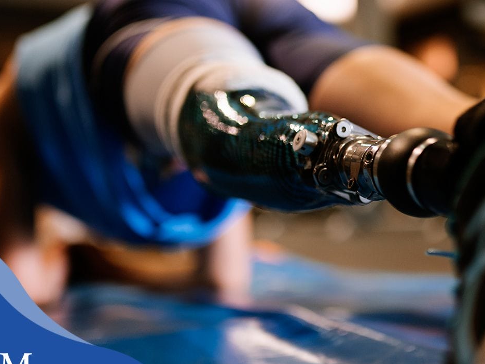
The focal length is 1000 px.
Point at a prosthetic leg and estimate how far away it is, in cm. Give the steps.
Location: (271, 129)
Endpoints: (130, 72), (446, 203)
Span in pixels = sqrt((446 - 130)^2 + (203 - 72)^2) = 342 px
True span: about 28.0 cm
Depth = focal length * true span / span in pixels = 1000 * 28.0 / 342 = 81.9 cm
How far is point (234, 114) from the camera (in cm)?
82.0
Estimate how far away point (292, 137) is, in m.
0.770
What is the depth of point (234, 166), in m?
0.820
